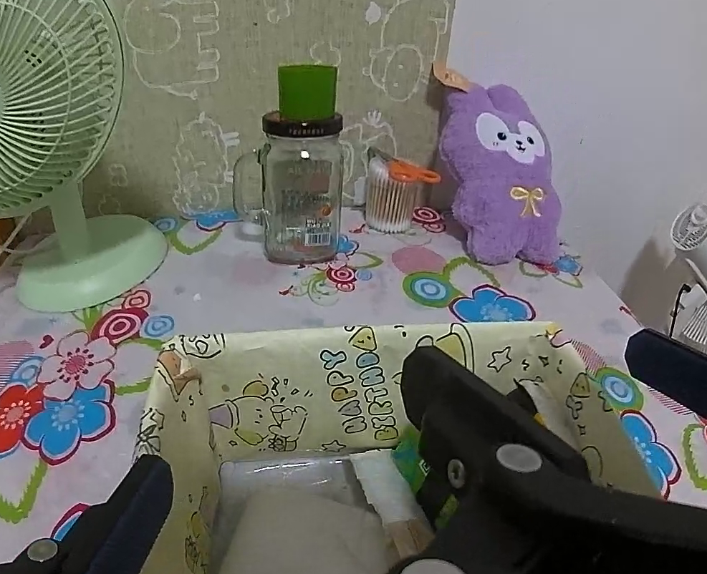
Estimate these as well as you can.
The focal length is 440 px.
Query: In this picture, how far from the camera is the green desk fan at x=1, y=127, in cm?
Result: 21.7 centimetres
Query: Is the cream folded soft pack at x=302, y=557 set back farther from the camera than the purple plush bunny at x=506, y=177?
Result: no
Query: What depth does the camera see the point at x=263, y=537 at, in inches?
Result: 6.8 inches
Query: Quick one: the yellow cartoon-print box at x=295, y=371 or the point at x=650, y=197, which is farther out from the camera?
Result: the point at x=650, y=197
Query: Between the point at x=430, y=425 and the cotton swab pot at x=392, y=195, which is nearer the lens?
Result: the point at x=430, y=425
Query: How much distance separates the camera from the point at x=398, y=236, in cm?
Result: 49.7 centimetres
